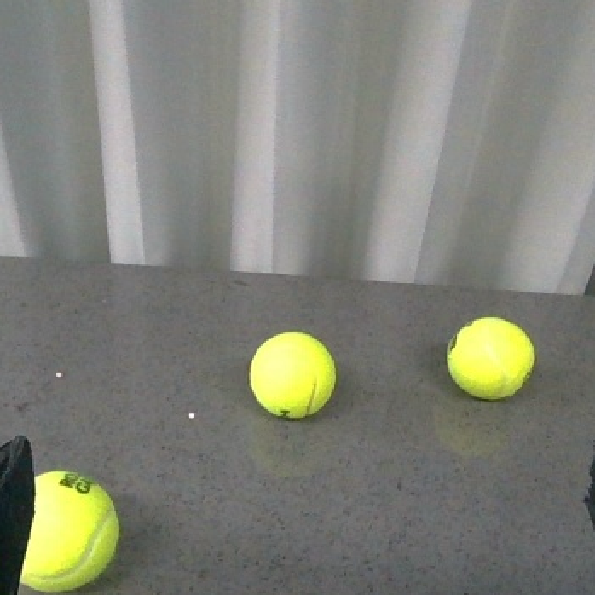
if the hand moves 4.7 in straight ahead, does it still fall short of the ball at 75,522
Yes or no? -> Yes.
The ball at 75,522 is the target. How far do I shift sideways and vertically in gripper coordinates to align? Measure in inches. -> left: 3.9, down: 8.2
